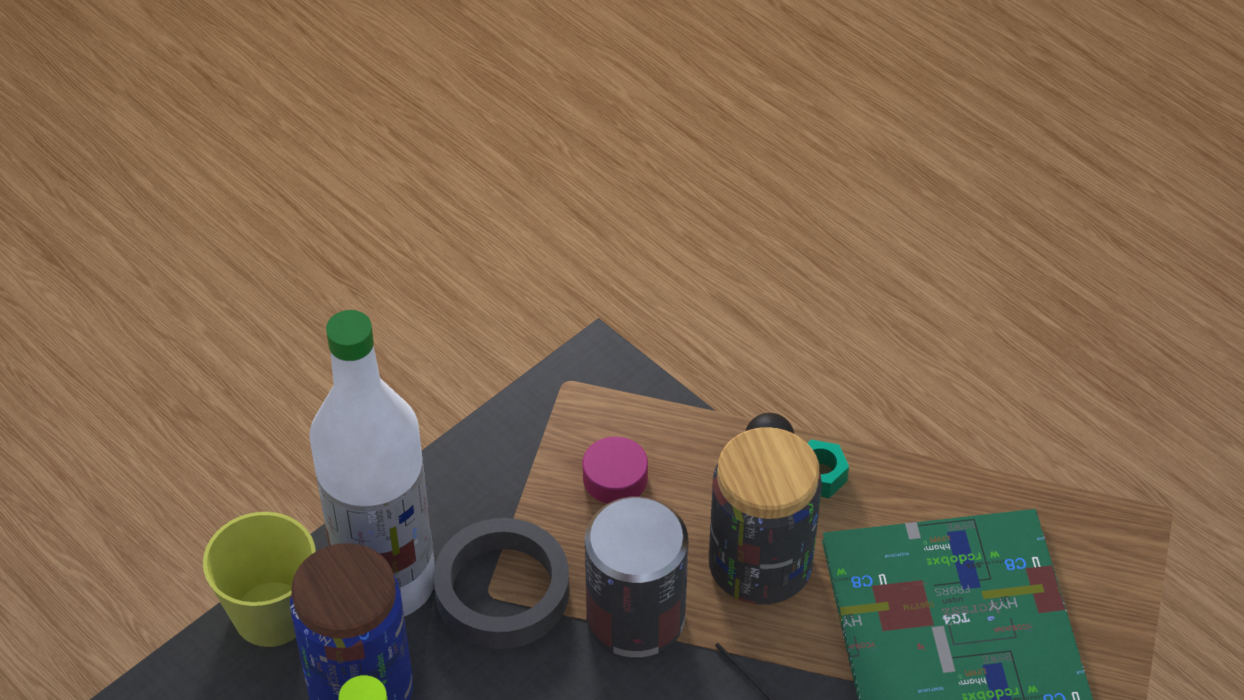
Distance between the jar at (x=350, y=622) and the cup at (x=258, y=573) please 0.20 m.
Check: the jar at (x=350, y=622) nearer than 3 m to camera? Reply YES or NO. YES.
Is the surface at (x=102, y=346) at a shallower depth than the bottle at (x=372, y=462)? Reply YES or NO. NO.
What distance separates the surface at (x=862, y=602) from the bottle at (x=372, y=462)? 0.40 m.
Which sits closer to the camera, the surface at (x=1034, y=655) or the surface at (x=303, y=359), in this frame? The surface at (x=1034, y=655).
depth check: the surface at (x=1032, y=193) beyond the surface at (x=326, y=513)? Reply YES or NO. YES.
